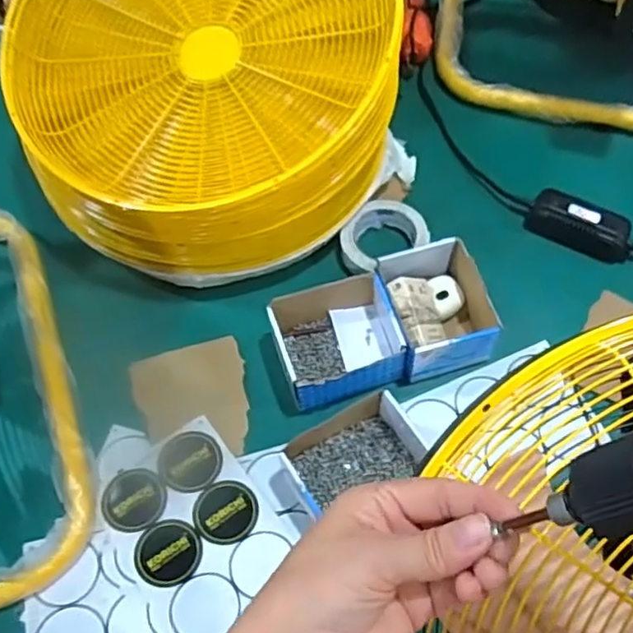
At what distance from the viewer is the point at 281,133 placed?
0.710 meters

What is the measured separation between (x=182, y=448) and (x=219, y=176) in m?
0.297

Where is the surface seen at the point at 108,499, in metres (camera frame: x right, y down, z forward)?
(-0.219, 0.196, 0.648)

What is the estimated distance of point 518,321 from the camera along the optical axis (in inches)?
28.97

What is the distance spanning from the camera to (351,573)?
23.3 cm

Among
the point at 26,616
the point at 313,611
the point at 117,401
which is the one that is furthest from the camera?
the point at 117,401

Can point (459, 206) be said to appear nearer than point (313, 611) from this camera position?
No

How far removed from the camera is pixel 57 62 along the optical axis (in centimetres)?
76.0

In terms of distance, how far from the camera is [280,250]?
2.427 ft

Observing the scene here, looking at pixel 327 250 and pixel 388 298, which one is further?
pixel 327 250

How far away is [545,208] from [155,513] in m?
0.596

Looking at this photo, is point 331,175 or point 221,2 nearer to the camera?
point 331,175

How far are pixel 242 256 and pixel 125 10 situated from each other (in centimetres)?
31.3

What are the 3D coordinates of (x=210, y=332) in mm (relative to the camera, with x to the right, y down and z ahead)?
(-125, 24, 758)

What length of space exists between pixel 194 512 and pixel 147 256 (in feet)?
0.967

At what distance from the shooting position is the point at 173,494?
65.0 centimetres

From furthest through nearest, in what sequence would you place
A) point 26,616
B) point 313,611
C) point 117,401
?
1. point 117,401
2. point 26,616
3. point 313,611

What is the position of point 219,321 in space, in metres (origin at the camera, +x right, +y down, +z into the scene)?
(-0.115, 0.012, 0.762)

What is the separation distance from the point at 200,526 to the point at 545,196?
0.586 m

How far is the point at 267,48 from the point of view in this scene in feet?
2.452

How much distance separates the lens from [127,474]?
66.5 cm

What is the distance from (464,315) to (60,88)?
20.51 inches

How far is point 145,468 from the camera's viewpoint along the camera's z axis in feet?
2.190
